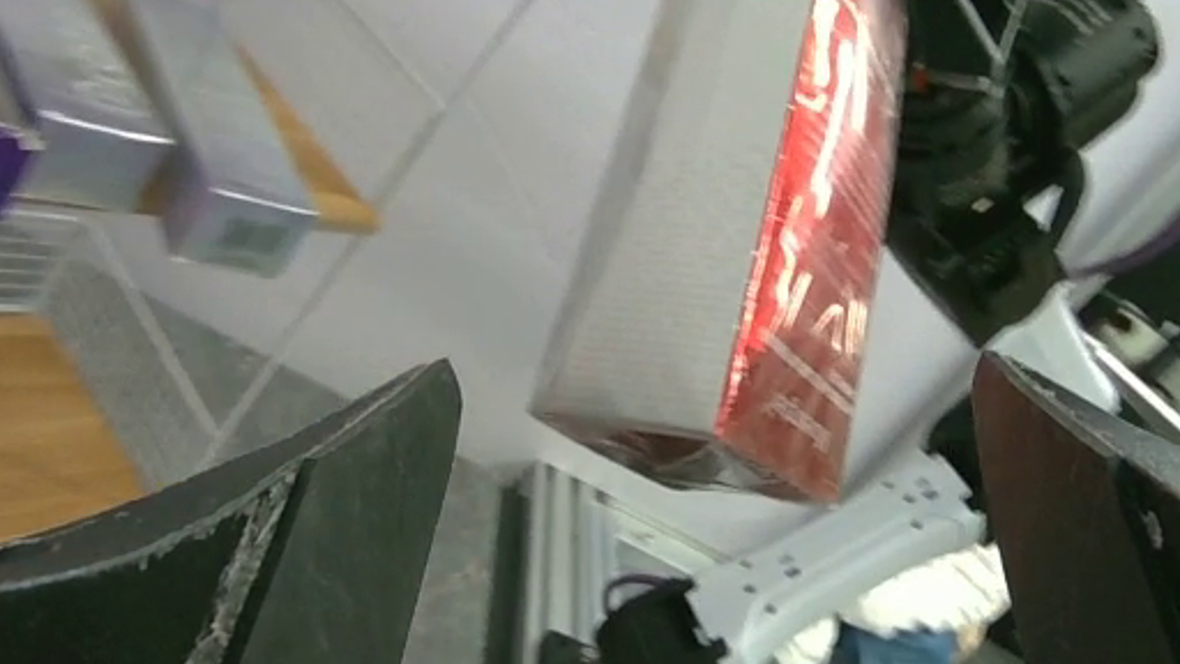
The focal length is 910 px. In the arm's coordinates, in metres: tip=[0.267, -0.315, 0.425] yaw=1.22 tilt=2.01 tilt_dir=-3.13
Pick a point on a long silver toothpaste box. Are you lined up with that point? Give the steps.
Long silver toothpaste box: at (72, 81)
Spot straight below the gripper: (713, 376)
Gap right in the image ≈ -0.205 m
Gap up in the image ≈ 0.194 m
Image right, in the arm's axes = (cos(yaw), sin(yaw)) = (cos(1.22), sin(1.22)) = (0.344, 0.939)
Image up, in the arm's axes = (-sin(yaw), cos(yaw)) = (-0.939, 0.344)
Move = gap right * image right + gap up * image up = -0.205 * (0.344, 0.939) + 0.194 * (-0.939, 0.344) = (-0.253, -0.126) m
Goal = tip + move = (0.267, -0.315) + (-0.253, -0.126) = (0.014, -0.441) m
Distance to move = sqrt((-0.253)^2 + (-0.126)^2) = 0.283 m
Lined up (within 0.02 m)? 0.283 >= 0.02, so no
